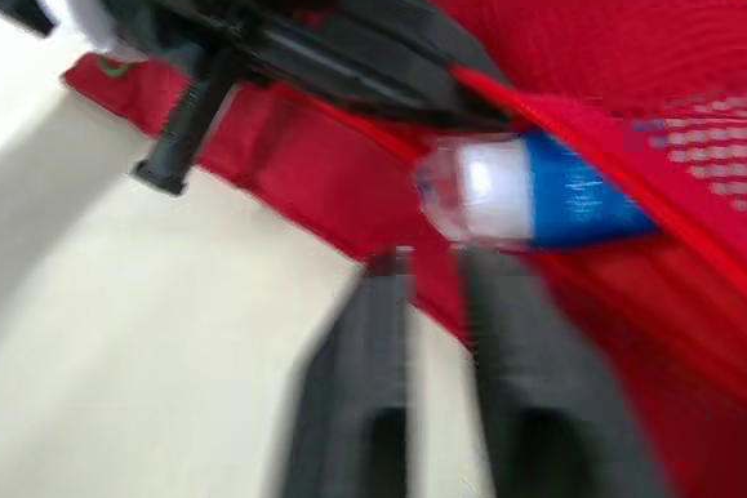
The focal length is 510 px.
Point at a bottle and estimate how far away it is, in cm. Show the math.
Pixel: (520, 190)
Edges: (526, 130), (540, 248)
Span in the image = √((540 − 526)² + (248 − 130)²) = 119 px
Real span ≈ 2.9 cm
Depth = focal length × real span ÷ span in the image = 510 × 2.9 ÷ 119 = 12.4 cm
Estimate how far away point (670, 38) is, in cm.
14.0
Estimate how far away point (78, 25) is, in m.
0.126
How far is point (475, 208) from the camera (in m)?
0.118
